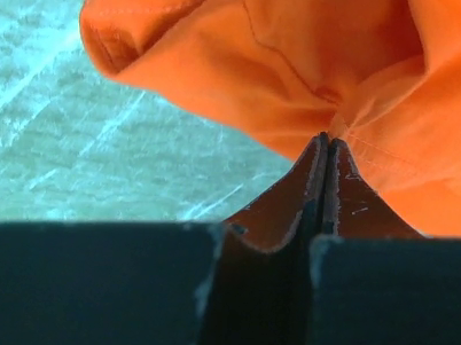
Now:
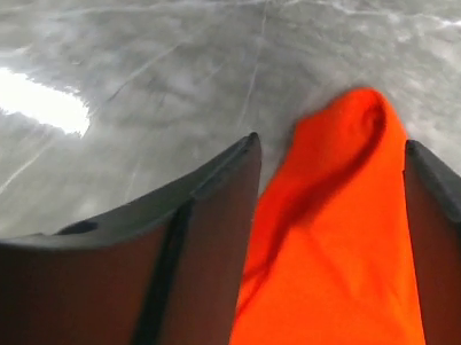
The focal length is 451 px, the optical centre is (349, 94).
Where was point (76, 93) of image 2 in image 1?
out of view
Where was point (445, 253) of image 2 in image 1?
on the gripper
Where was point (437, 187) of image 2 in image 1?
on the gripper
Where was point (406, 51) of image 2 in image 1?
out of view
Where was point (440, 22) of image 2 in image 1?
out of view
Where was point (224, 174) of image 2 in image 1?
on the gripper
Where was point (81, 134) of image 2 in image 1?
out of view
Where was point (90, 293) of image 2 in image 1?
on the gripper
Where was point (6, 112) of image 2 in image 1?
out of view
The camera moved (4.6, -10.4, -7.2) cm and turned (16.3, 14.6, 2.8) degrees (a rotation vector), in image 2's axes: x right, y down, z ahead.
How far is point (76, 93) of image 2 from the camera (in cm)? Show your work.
Match in image 1: out of view, so can't triangulate
Depth ≈ 19.9 cm
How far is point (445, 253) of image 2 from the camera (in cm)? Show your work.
Match in image 1: it moves with the camera, so can't triangulate
Depth ≈ 8.8 cm
